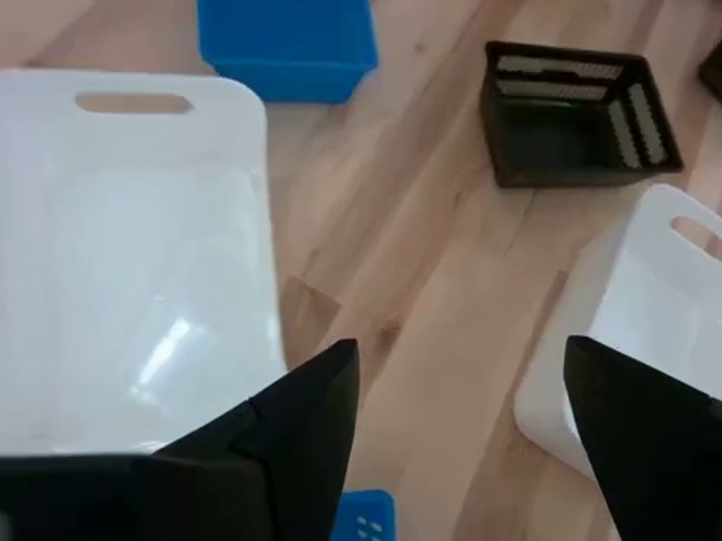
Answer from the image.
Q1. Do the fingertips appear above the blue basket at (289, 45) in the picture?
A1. No.

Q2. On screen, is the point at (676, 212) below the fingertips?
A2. No.

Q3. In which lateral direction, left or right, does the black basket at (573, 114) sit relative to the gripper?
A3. Right.

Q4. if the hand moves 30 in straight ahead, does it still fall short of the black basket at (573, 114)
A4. No.

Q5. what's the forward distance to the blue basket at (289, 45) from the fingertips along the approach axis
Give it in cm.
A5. ~32.6 cm.

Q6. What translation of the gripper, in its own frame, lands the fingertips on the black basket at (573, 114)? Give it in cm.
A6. 13.3 cm right / 4.2 cm up / 37.7 cm forward.

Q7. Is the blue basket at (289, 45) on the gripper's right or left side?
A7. Left.

